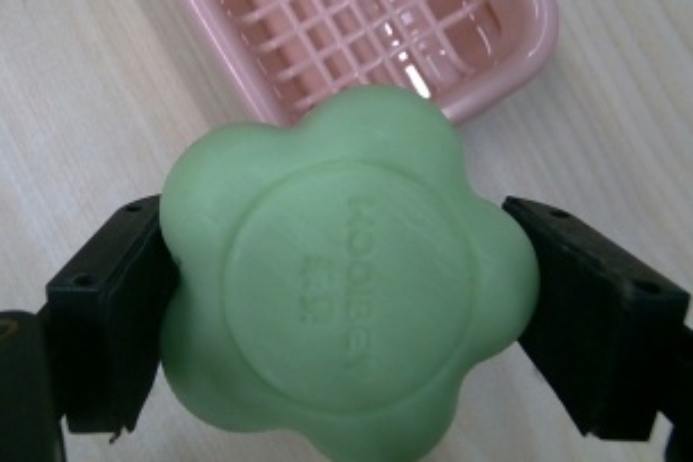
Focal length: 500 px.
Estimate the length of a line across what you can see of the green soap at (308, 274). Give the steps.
True span ≈ 5.5 cm
Opposite edges: (183, 274), (536, 274)
Span in the image = 536 − 183 = 353 px
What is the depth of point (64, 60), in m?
0.158
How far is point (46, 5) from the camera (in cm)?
15.9
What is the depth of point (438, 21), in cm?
15.0
